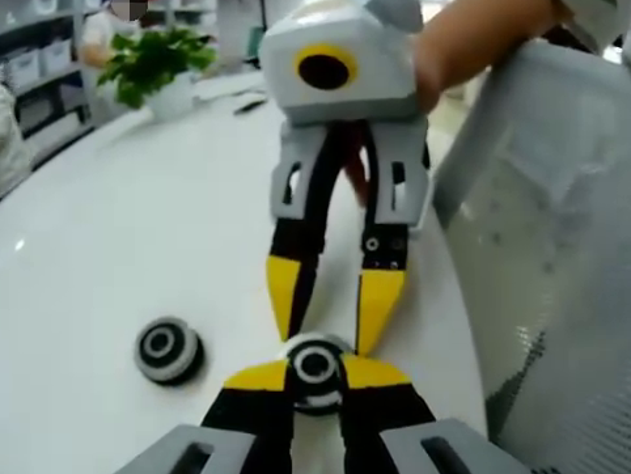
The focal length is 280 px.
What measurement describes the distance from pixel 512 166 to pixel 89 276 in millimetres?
392

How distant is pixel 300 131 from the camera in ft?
0.527

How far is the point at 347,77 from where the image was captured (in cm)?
11.0

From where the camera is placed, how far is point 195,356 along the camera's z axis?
0.448ft

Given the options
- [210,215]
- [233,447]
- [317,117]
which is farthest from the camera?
[210,215]

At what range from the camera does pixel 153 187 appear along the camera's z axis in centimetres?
32.5

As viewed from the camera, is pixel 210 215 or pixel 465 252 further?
pixel 210 215

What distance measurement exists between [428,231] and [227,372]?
188 millimetres

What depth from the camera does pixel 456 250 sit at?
0.225m

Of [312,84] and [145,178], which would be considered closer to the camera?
[312,84]

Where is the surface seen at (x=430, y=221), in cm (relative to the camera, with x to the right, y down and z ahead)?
(10.2, -1.3, 23.3)

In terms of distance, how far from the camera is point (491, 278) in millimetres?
181

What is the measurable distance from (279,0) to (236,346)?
4.727m

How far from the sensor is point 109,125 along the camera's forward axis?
0.919 metres

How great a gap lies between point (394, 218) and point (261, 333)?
0.102 m

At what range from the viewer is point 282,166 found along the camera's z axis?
0.532 feet

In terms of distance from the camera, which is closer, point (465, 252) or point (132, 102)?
point (465, 252)

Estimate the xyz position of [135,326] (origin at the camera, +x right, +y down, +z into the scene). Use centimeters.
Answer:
(-12.7, 6.4, 16.0)

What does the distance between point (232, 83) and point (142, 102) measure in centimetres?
64.0

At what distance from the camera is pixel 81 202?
0.327m

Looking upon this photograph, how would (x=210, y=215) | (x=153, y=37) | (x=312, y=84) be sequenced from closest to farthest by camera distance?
(x=312, y=84)
(x=210, y=215)
(x=153, y=37)

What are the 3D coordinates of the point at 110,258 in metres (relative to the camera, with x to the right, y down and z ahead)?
(-0.199, 0.022, 0.217)

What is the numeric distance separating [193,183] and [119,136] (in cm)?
60.5
